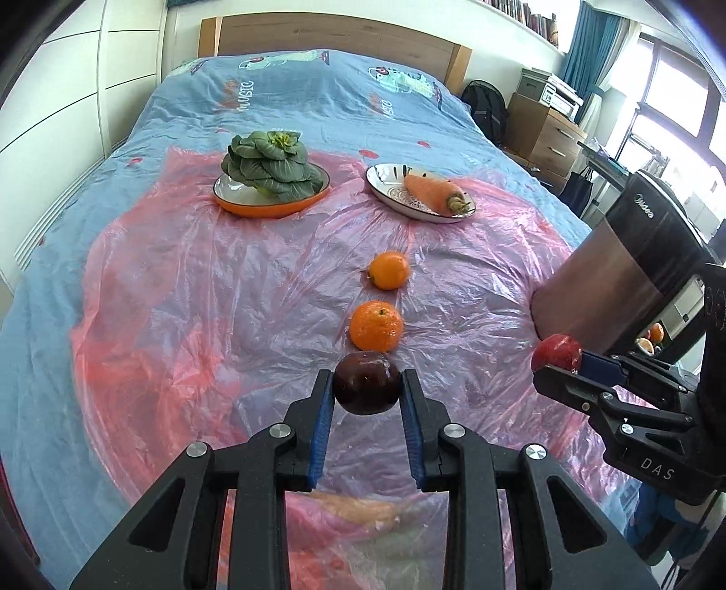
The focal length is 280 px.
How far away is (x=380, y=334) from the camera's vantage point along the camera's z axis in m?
0.224

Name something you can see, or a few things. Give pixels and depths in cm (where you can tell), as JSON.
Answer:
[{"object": "leafy green cabbage", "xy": [272, 165], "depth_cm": 31.1}, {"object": "wood headboard", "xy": [327, 38]}, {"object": "carrot", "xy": [435, 194], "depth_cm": 35.2}, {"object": "pink plastic sheet", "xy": [190, 290], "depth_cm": 22.5}, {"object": "apple", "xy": [556, 353], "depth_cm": 13.5}, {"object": "white patterned plate", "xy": [389, 191]}]

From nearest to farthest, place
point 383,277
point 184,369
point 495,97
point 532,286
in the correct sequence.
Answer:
point 184,369 < point 383,277 < point 532,286 < point 495,97

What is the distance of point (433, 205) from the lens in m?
0.362

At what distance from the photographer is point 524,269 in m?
0.347

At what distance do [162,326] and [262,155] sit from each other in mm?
235

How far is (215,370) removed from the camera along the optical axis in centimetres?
18.9

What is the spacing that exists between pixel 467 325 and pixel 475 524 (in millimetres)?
246

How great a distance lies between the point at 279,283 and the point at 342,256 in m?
0.078

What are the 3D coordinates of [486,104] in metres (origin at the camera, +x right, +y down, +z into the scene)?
(0.763, -1.256, 1.271)

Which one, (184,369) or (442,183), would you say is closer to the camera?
(184,369)

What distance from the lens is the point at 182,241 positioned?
262 millimetres

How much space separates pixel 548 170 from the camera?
1.451 metres

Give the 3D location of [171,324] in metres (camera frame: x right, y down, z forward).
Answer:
(-0.163, 0.016, 0.197)

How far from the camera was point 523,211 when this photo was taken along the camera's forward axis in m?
0.503

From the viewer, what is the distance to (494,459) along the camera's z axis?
0.067m

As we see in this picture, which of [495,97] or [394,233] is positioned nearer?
[394,233]

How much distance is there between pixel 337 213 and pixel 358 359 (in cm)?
26.7
